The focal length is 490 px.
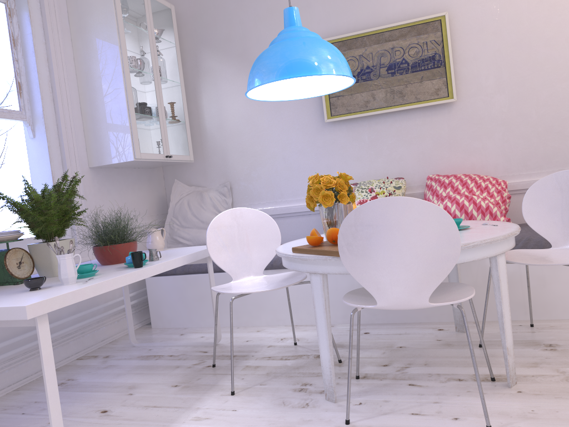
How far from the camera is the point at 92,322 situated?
3.40 metres

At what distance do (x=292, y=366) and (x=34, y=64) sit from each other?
2510 mm

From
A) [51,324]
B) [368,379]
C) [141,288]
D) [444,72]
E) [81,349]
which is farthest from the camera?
[141,288]

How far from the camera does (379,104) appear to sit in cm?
368

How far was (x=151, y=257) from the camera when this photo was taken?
2.60 meters

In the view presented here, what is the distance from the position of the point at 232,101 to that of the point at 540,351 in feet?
9.55

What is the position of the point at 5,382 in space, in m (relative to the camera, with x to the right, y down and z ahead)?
(-1.53, 0.93, 2.70)

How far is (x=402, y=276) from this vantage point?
5.72 feet

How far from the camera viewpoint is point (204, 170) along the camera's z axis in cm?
427

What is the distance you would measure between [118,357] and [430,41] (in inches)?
119

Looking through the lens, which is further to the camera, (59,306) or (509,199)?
(509,199)

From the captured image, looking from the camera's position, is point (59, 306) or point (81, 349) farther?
point (81, 349)

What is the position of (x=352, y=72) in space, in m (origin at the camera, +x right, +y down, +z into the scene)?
(0.51, -1.07, 3.73)

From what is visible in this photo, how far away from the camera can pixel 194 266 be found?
11.6ft

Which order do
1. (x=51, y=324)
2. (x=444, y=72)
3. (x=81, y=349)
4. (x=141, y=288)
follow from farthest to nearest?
(x=141, y=288) > (x=444, y=72) > (x=81, y=349) > (x=51, y=324)

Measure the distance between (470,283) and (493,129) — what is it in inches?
48.2

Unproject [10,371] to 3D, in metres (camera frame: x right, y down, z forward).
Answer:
(-1.53, 0.88, 2.76)

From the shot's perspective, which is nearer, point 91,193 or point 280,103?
point 91,193

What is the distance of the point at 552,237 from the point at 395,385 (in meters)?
1.16

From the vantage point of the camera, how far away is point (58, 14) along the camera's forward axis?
3361mm

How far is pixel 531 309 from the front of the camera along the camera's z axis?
2694 mm

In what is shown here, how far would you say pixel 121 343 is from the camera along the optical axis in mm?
3384

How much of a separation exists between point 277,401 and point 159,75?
265cm
